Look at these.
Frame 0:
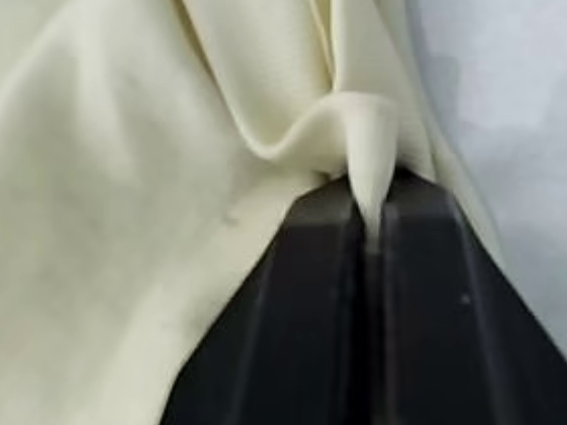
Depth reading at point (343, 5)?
~0.088 m
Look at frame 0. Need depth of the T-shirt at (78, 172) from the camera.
~0.106 m
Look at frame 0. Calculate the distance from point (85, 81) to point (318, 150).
~0.040 m
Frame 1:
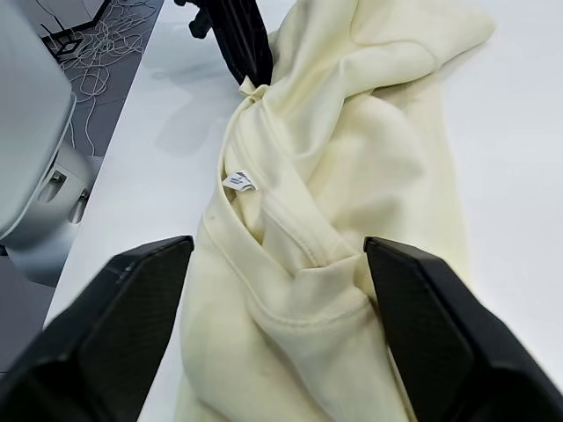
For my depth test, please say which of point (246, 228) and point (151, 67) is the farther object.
point (151, 67)
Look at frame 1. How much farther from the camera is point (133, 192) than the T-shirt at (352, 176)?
~0.048 m
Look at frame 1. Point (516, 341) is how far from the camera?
~0.052 m
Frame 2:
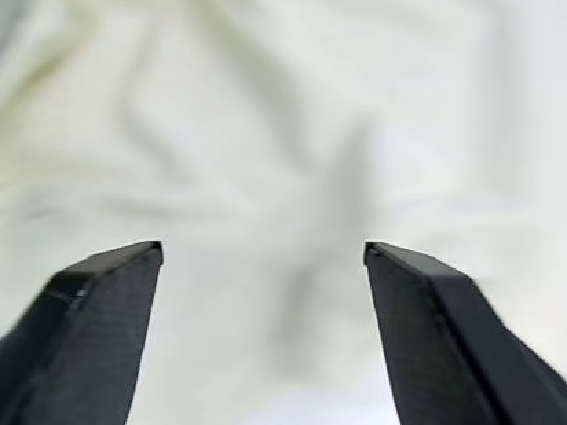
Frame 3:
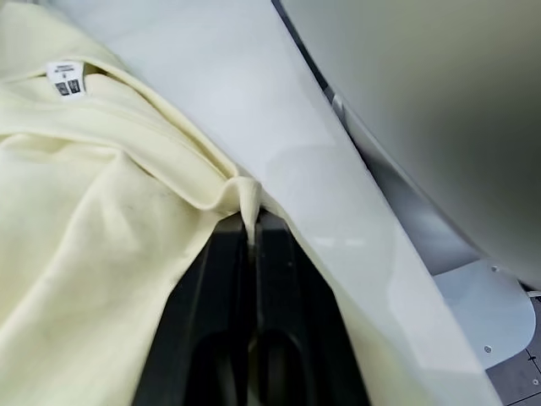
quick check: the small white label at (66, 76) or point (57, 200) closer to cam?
point (57, 200)
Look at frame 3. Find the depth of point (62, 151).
~0.113 m
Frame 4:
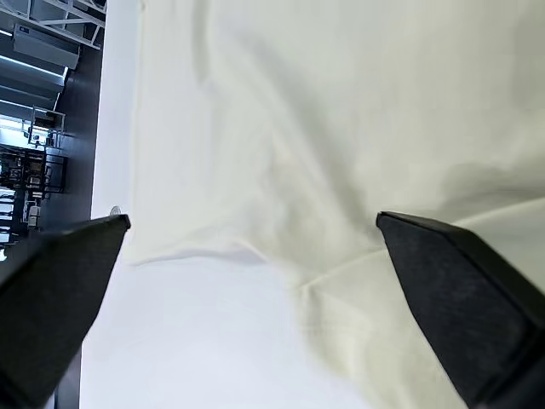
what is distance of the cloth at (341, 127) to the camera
~0.127 m
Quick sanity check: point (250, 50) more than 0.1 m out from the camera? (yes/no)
yes
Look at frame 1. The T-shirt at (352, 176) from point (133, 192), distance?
~0.145 m
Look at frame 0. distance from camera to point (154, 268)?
~0.102 m
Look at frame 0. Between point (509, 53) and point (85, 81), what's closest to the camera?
point (509, 53)
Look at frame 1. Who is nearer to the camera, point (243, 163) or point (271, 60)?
point (243, 163)
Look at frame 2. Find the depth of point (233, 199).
~0.179 m
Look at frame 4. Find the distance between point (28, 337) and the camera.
~0.053 m
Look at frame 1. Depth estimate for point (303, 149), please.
~0.132 m
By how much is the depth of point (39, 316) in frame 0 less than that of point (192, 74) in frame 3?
0.030 m
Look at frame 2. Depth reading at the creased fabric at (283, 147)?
~0.191 m
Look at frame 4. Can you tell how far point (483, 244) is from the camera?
~0.061 m
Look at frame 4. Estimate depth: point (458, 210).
~0.093 m
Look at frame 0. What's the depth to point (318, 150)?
~0.093 m
